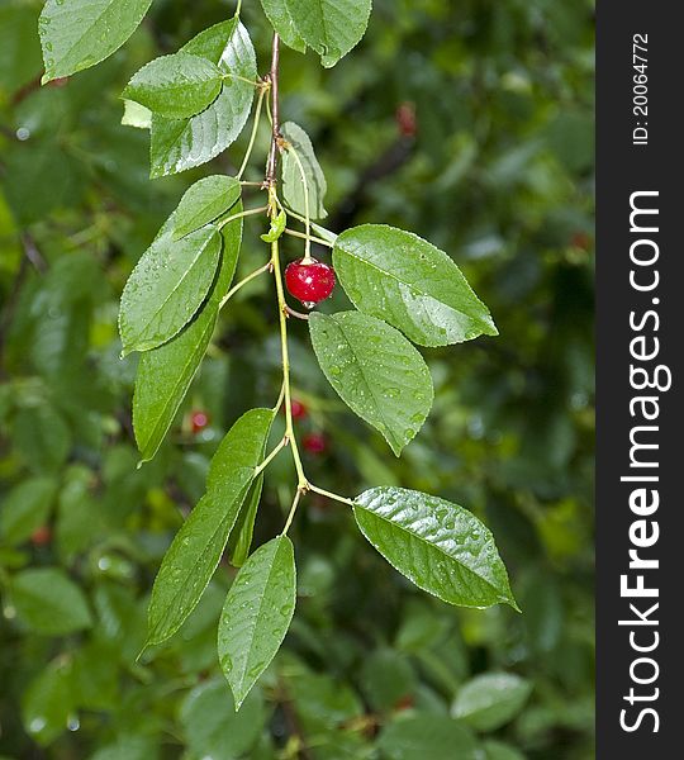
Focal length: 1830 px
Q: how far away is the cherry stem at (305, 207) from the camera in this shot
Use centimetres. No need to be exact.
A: 59 cm
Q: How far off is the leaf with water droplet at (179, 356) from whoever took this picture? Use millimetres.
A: 574 mm
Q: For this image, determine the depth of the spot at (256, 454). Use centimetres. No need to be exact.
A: 58 cm
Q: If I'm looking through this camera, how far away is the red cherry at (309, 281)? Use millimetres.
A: 606 mm
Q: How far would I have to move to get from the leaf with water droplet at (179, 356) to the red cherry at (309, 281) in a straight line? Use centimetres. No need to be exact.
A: 6 cm
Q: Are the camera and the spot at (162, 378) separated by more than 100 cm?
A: No
